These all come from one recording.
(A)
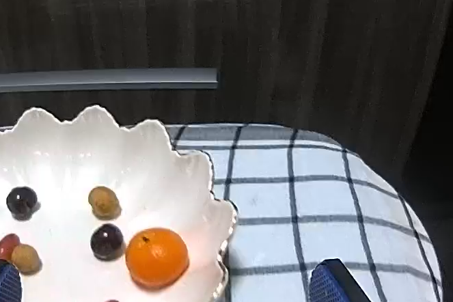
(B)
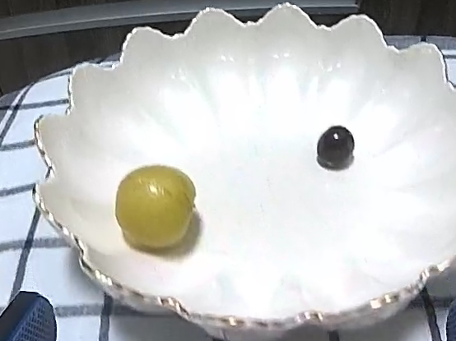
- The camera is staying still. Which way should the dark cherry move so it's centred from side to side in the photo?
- left
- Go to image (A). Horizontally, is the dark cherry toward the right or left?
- left
